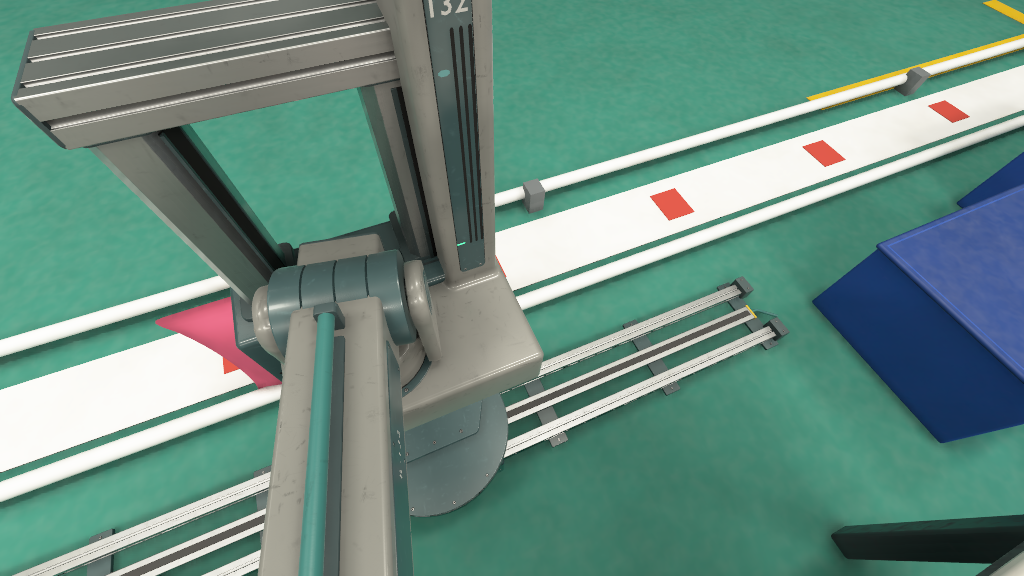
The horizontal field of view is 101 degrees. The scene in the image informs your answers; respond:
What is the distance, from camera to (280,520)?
0.311 metres

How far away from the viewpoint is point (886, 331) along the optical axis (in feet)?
4.806

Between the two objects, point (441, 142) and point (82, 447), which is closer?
point (441, 142)

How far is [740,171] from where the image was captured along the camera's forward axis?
2085 millimetres

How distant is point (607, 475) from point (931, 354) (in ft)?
3.638

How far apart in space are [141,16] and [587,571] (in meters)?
1.455

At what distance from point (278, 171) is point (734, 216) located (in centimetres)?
214.6

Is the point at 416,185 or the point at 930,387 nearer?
the point at 416,185

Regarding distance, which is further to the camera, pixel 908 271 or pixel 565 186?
pixel 565 186

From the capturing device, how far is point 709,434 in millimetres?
1425

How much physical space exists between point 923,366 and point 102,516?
8.546 feet

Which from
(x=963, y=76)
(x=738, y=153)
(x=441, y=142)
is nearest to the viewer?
(x=441, y=142)

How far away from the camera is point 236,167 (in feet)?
6.642

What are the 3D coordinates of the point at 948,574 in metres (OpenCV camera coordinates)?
(1.271, 0.834, 1.233)

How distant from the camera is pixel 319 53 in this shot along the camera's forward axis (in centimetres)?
37.3

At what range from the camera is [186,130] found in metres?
0.445

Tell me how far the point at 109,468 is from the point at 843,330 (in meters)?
2.571

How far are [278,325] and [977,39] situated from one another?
4.433 meters

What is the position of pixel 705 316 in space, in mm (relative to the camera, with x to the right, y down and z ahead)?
(760, 112, 1662)

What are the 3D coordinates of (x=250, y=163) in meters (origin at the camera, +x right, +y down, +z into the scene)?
(-1.261, -0.600, 2.041)

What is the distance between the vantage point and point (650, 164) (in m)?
2.107

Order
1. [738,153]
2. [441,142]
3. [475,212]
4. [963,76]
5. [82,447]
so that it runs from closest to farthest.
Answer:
[441,142] < [475,212] < [82,447] < [738,153] < [963,76]

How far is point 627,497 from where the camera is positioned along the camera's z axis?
4.324 ft
